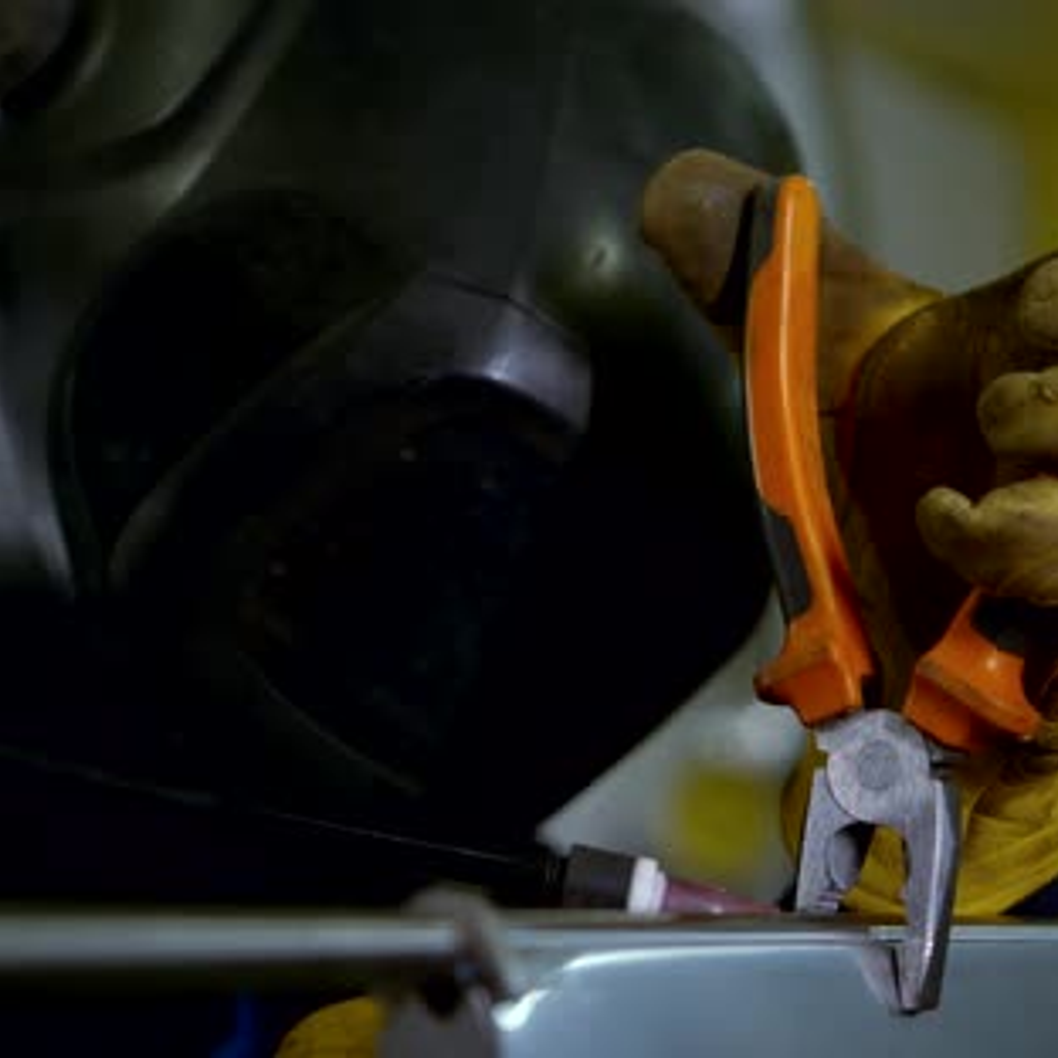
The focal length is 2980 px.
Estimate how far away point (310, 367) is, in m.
0.78
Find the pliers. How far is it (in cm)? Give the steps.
Position in the image: (839, 645)
Edge pixels: (757, 198), (934, 1005)
Size in the image = √((934 − 757)² + (1005 − 198)²) = 826 px
True size ≈ 18.4 cm
Distance = focal length × true size ÷ size in the image = 2980 × 18.4 ÷ 826 = 66.4 cm
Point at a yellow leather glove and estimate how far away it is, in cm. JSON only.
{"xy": [1035, 459], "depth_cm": 63.4}
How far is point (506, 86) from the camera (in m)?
0.80
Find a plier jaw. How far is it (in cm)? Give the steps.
Position in the image: (900, 805)
Edge pixels: (863, 710), (924, 1008)
Size in the image = √((924 − 863)² + (1008 − 710)²) = 304 px
True size ≈ 6.7 cm
Distance = focal length × true size ÷ size in the image = 2980 × 6.7 ÷ 304 = 65.7 cm
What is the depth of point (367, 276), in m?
0.78
